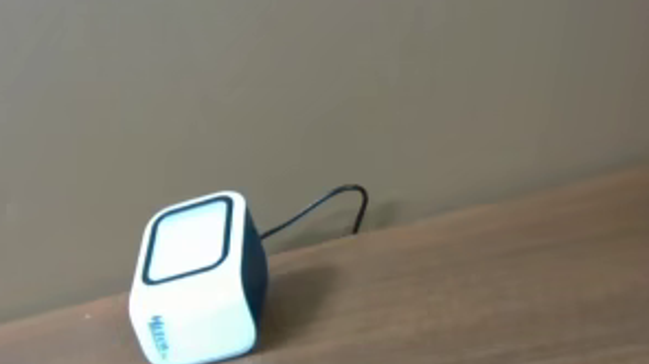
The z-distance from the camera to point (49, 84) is 647 millimetres.
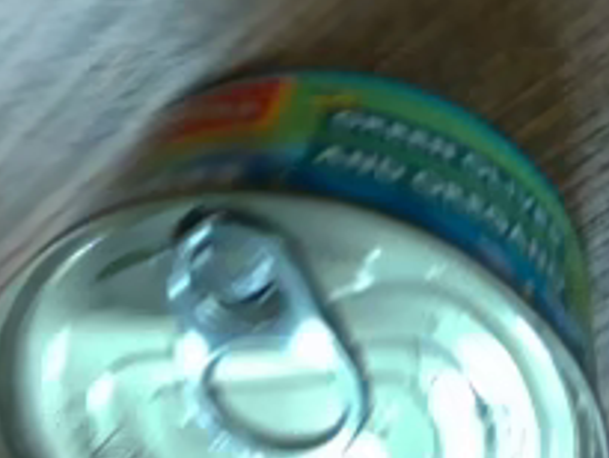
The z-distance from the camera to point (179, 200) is 102 millimetres.
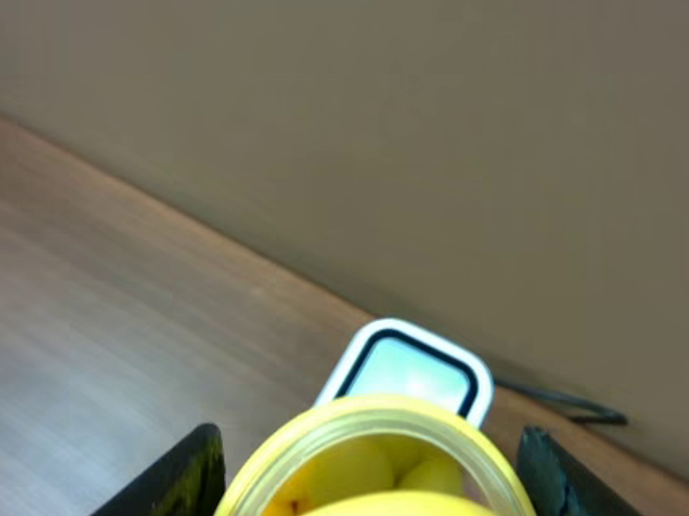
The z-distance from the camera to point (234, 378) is 398 millimetres.
